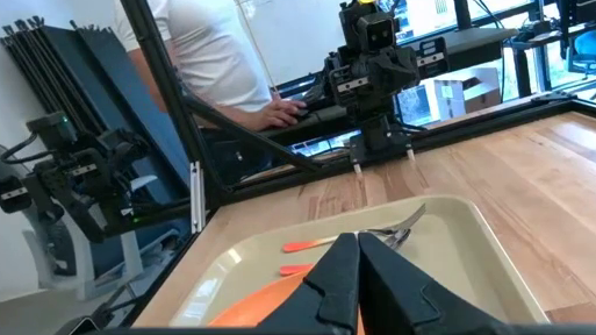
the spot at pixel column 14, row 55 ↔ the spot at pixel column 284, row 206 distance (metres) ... 2.9
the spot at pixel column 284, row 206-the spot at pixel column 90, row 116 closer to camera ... spot at pixel column 284, row 206
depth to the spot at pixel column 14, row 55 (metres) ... 2.7
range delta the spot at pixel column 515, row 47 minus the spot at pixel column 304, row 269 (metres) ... 1.9
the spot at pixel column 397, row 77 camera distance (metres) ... 0.5
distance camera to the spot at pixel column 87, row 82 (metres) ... 2.9
